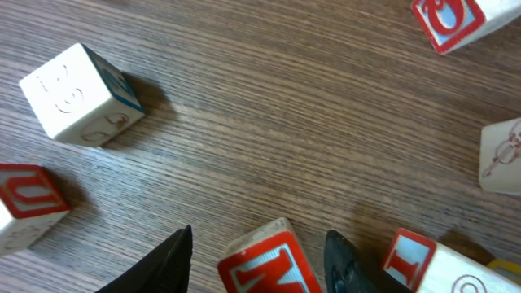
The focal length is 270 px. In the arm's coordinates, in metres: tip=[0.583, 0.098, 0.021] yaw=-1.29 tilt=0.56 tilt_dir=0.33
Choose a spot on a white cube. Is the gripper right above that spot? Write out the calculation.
White cube: pixel (82, 94)
Spot straight below the gripper: (257, 242)
Error right in the picture: about -0.070 m
Error up in the picture: about 0.056 m
Picture right, in the arm's axes = (cos(yaw), sin(yaw)) = (cos(-1.29), sin(-1.29)) = (0.277, -0.961)
Picture up, in the arm's axes = (-sin(yaw), cos(yaw)) = (0.961, 0.277)
Move = error right * picture right + error up * picture up = -0.070 * (0.277, -0.961) + 0.056 * (0.961, 0.277) = (0.034, 0.083) m
New position = tip + move = (0.583, 0.098) + (0.034, 0.083) = (0.617, 0.181) m
Distance to move = sqrt(0.034^2 + 0.083^2) = 0.090 m
Lined up (within 0.02 m)? 0.090 >= 0.02, so no
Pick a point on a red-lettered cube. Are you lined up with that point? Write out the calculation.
Red-lettered cube: pixel (423, 260)
Spot straight below the gripper: (257, 242)
Error right in the picture: about 0.059 m
Error up in the picture: about -0.006 m
Picture right, in the arm's axes = (cos(yaw), sin(yaw)) = (cos(-1.29), sin(-1.29)) = (0.277, -0.961)
Picture up, in the arm's axes = (-sin(yaw), cos(yaw)) = (0.961, 0.277)
Move = error right * picture right + error up * picture up = 0.059 * (0.277, -0.961) + (-0.006) * (0.961, 0.277) = (0.011, -0.058) m
New position = tip + move = (0.583, 0.098) + (0.011, -0.058) = (0.594, 0.040) m
Distance to move = sqrt(0.011^2 + (-0.058)^2) = 0.059 m
Lined up (within 0.02 m)? 0.059 >= 0.02, so no
